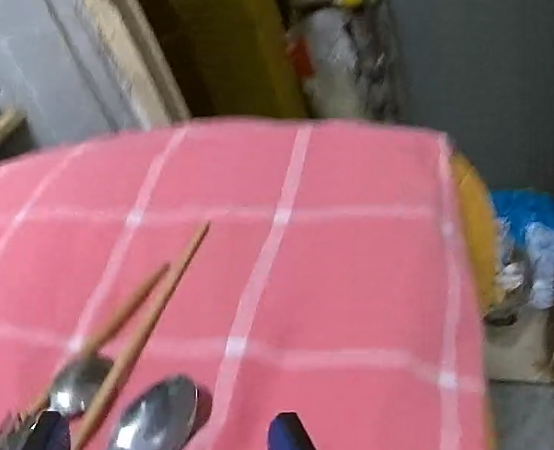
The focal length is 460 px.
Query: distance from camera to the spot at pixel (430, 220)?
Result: 26.2cm
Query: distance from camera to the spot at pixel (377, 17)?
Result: 134.8cm
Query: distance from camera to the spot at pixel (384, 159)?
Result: 31.3cm
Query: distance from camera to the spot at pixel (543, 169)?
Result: 94.9cm
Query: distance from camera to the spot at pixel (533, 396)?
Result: 87.0cm
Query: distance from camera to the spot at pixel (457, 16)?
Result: 78.1cm
